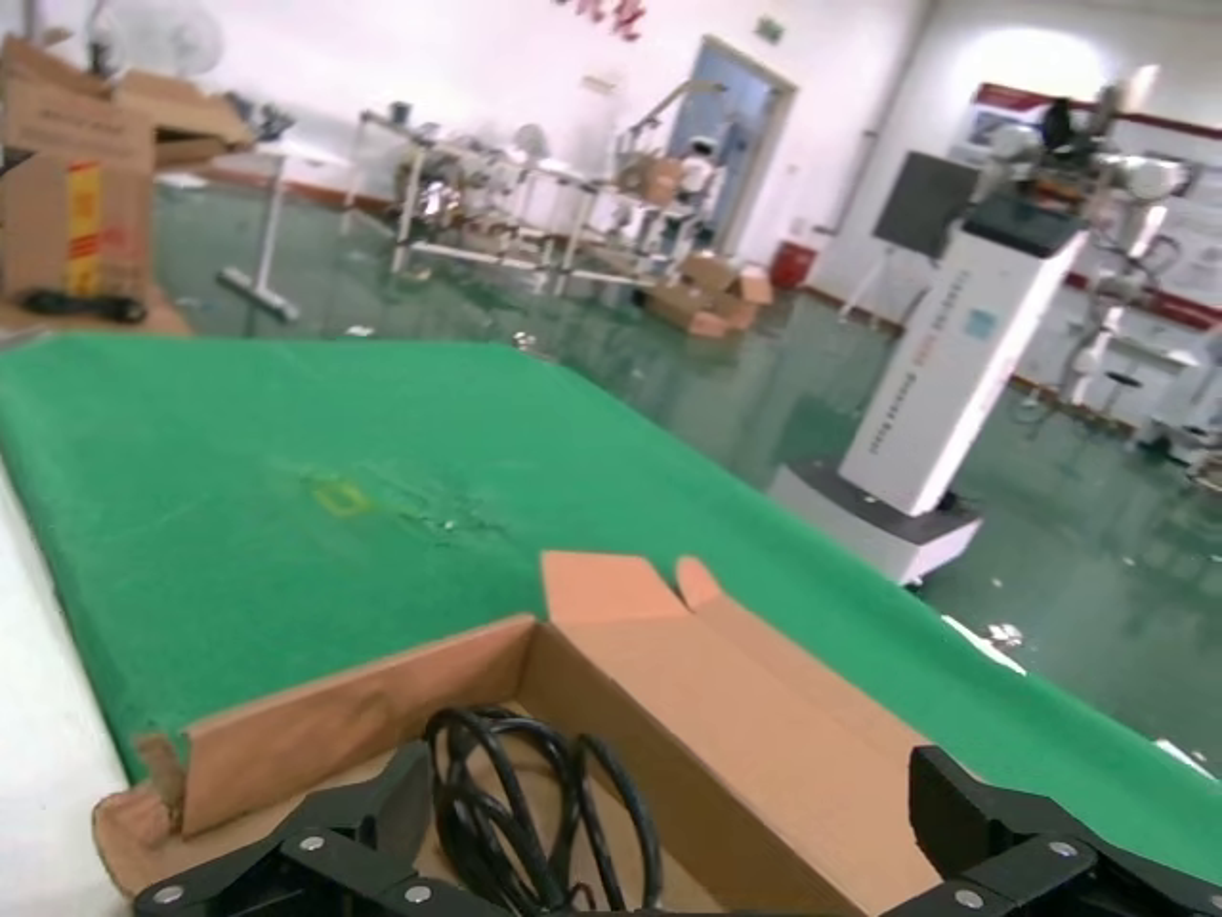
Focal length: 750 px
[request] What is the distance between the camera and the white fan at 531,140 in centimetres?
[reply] 488.2 cm
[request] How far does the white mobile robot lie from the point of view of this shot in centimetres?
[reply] 221.8 cm
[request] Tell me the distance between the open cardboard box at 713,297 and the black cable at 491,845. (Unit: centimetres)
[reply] 515.8 cm
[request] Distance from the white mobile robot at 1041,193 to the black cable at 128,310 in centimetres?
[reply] 241.3 cm
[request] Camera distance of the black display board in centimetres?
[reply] 638.0 cm
